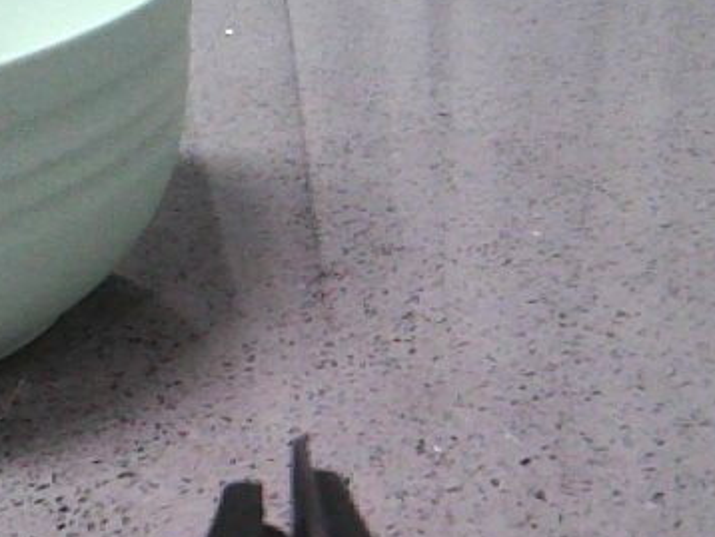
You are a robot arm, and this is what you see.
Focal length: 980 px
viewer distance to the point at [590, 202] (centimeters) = 33.6
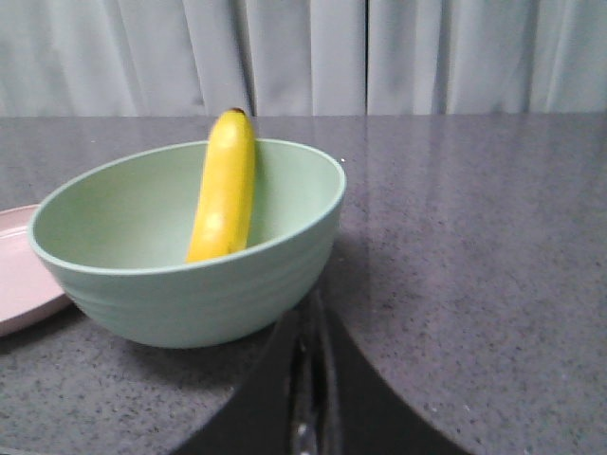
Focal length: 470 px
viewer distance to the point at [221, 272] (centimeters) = 22.9
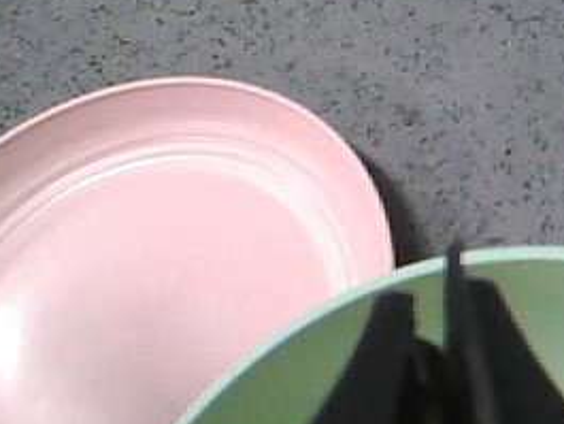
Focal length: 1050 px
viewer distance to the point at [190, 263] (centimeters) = 39.7
